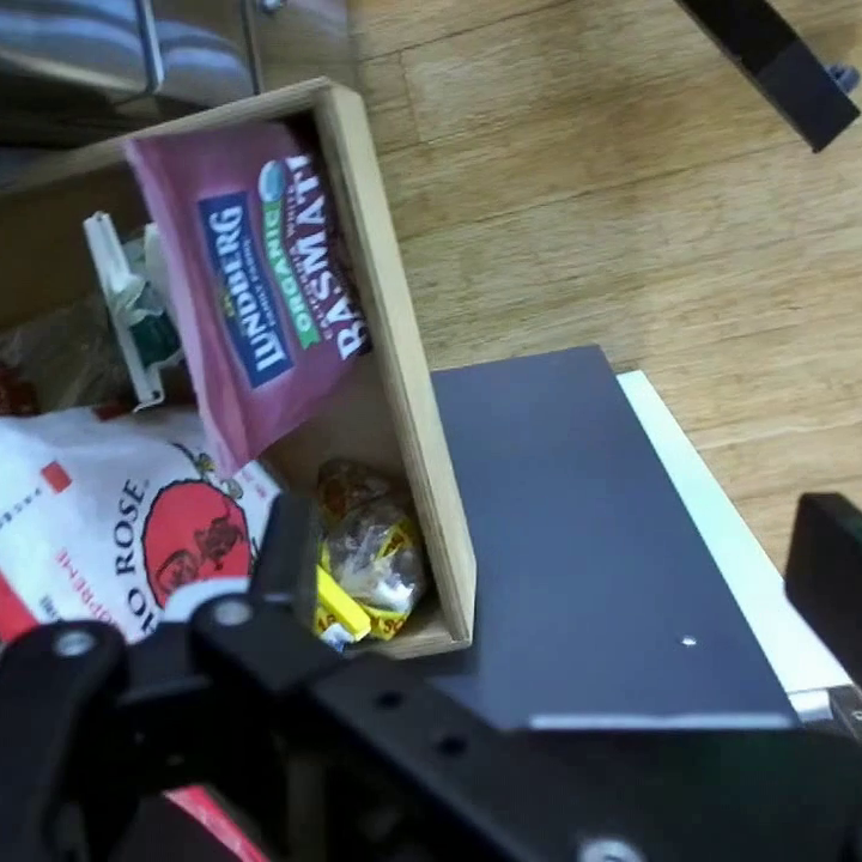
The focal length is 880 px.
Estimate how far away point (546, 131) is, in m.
1.235
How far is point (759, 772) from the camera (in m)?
0.090
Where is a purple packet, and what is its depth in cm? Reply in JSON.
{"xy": [235, 181], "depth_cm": 40.3}
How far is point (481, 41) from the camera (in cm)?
121.4
